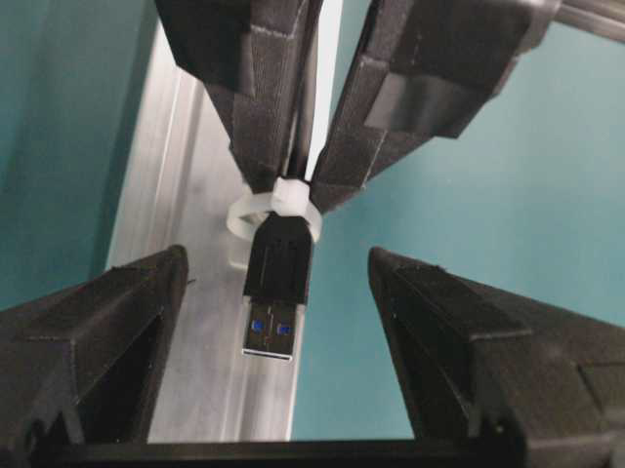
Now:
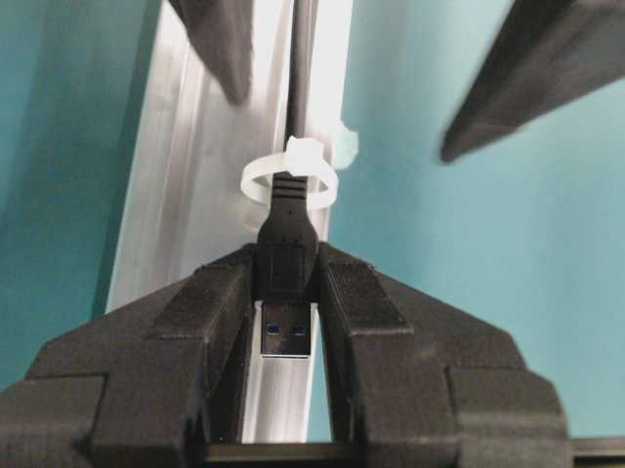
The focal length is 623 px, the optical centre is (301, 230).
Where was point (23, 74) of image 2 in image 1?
[15, 102]
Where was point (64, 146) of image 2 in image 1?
[53, 174]
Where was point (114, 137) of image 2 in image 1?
[103, 166]
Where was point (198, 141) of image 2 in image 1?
[186, 174]
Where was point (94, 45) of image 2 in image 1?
[85, 75]
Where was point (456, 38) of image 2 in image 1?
hidden
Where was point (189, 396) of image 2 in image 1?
on the gripper
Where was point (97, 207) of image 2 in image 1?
[84, 235]
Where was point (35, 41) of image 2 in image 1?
[27, 69]
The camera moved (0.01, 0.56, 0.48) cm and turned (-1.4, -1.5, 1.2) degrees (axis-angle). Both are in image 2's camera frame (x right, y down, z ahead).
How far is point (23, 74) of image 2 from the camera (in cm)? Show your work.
Same point in image 1: (15, 102)
Lens distortion: small
Without the rotation = (15, 102) rotated by (1.4, 1.5, -1.2) degrees = (30, 93)
Parallax in y = 93 − 74 = 19 px
Pixels from centre = 93 − 230 = -137 px
Depth = (focal length × move down − pixels from centre × move ahead) / parallax = (623 × 0.56 − (-137) × 0.48) / 19 = (348.88 − (-65.76)) / 19 = 414.64 / 19 = 21.8 cm
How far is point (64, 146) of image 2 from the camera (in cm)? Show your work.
Same point in image 1: (53, 174)
Lens distortion: small
Without the rotation = (53, 174) rotated by (1.4, 1.5, -1.2) degrees = (70, 164)
Parallax in y = 164 − 146 = 18 px
Pixels from centre = 164 − 230 = -66 px
Depth = (focal length × move down − pixels from centre × move ahead) / parallax = (623 × 0.56 − (-66) × 0.48) / 18 = (348.88 − (-31.68)) / 18 = 380.56 / 18 = 21.1 cm
